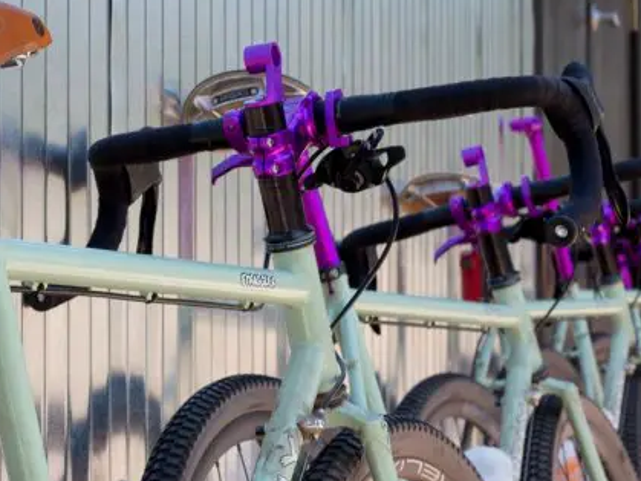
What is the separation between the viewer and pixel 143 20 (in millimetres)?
2397

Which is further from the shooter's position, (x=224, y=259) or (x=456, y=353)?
(x=456, y=353)

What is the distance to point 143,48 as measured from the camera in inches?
94.6

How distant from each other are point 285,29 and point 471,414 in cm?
90

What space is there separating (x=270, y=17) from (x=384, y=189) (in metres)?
0.87

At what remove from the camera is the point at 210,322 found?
2621 millimetres

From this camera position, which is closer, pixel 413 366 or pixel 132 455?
pixel 132 455

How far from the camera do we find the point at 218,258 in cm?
265

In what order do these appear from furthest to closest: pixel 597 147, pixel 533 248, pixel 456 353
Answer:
pixel 533 248 > pixel 456 353 > pixel 597 147

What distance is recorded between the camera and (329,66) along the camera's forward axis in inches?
126

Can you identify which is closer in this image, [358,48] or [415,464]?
[415,464]

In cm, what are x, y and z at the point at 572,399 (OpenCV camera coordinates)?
(47, 29, 257)

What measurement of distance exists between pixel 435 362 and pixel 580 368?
2.69 feet

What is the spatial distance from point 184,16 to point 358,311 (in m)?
0.78

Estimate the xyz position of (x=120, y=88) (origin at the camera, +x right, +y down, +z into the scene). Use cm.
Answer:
(-34, -25, 233)

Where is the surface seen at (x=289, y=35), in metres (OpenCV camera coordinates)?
(-0.07, -0.43, 2.97)

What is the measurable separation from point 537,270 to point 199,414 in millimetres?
3977

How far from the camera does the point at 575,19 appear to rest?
6.31 m

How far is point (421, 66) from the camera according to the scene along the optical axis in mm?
3872

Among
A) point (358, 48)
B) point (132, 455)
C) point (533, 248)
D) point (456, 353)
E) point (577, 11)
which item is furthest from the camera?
point (577, 11)

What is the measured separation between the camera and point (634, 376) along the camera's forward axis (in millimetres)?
3339

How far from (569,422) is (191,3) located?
1.05 metres

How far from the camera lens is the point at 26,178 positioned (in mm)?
2079
